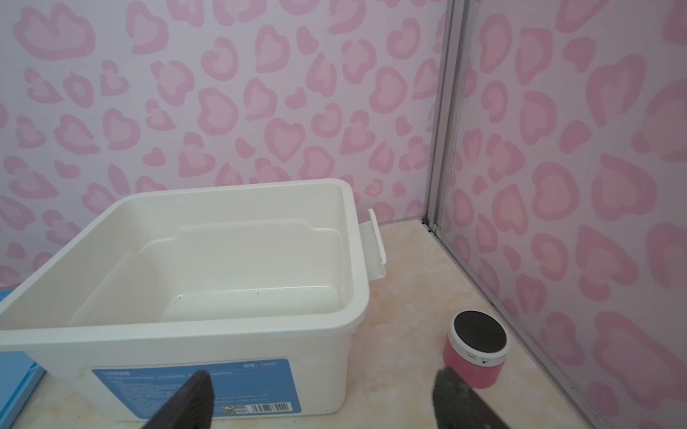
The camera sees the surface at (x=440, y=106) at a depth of 55 cm.
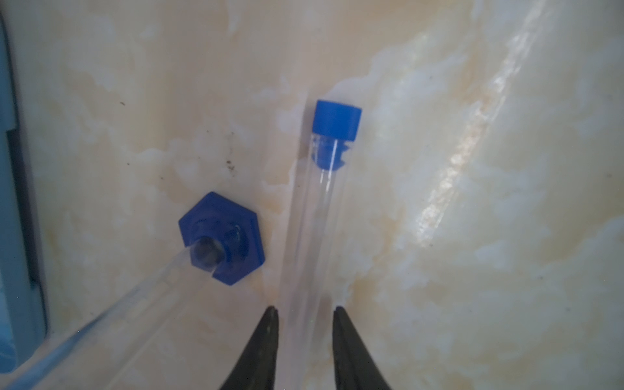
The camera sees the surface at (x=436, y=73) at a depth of 7 cm.
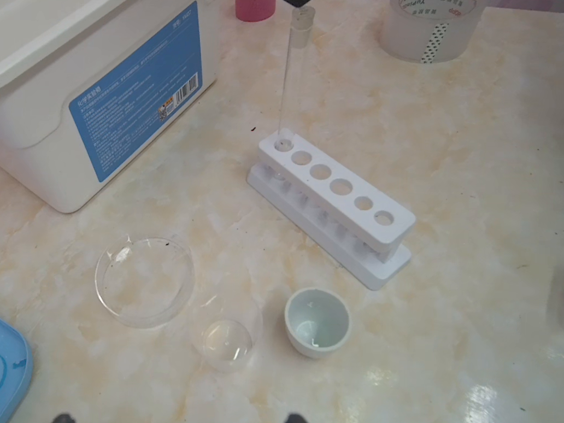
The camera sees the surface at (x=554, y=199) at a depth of 40 cm.
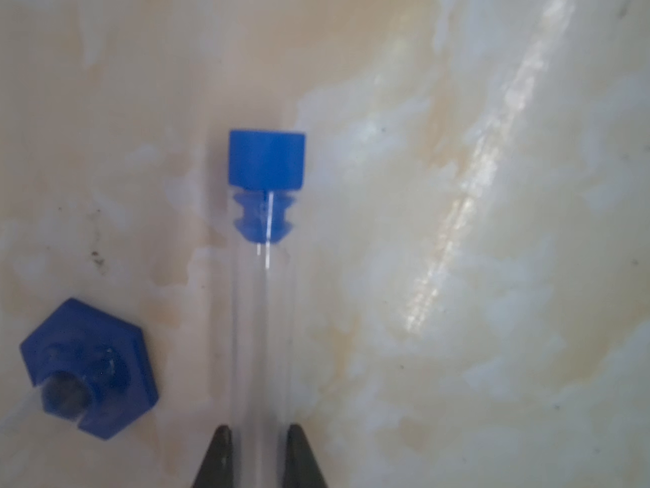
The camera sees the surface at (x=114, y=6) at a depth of 7 cm.
